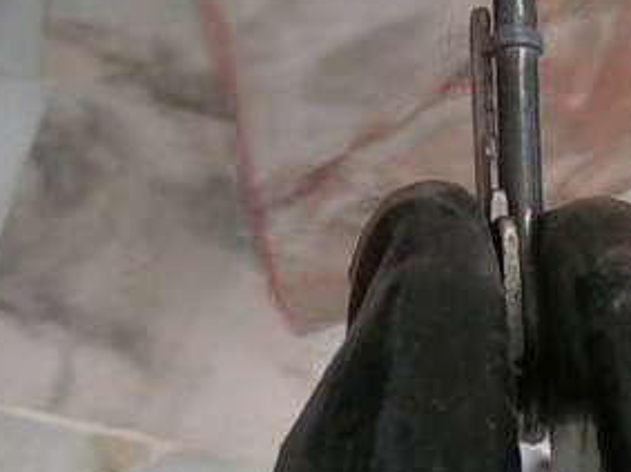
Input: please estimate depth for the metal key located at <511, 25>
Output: Around 10.2 centimetres.
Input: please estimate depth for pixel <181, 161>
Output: Around 92.6 centimetres.
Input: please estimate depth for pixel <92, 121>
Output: Around 95.4 centimetres.
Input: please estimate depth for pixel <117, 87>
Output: Around 97.3 centimetres.
